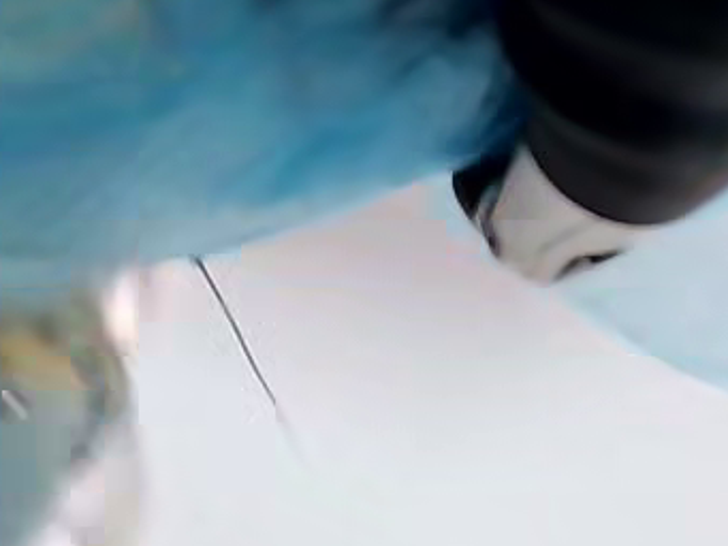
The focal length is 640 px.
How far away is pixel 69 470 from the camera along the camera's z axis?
0.116m

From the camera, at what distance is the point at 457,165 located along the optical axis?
89 mm

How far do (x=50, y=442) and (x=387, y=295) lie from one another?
0.706 feet

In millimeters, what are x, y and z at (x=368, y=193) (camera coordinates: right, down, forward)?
(1, -11, 90)

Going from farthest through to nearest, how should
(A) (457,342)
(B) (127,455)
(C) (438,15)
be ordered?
(A) (457,342)
(B) (127,455)
(C) (438,15)

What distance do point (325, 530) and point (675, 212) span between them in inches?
12.63

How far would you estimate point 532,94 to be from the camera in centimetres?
7.3

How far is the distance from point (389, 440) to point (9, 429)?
0.247 metres

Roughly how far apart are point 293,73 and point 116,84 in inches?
0.88

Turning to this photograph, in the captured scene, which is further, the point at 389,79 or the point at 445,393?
the point at 445,393

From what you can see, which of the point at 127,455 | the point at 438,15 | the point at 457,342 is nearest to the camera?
the point at 438,15

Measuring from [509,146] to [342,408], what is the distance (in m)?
0.275

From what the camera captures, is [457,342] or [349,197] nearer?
[349,197]

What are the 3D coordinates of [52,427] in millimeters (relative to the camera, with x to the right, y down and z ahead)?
(-51, 25, 117)

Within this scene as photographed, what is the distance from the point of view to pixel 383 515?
35.6 centimetres

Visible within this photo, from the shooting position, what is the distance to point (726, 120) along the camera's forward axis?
0.062 metres

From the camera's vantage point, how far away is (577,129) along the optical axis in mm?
71

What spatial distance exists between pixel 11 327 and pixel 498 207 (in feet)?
0.274

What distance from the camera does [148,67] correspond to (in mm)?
79

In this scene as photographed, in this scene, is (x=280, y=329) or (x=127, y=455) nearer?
(x=127, y=455)

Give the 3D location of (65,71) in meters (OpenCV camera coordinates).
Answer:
(-0.037, -0.026, 0.084)

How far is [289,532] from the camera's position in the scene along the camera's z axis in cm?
36.4

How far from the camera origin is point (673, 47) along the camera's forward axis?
56mm
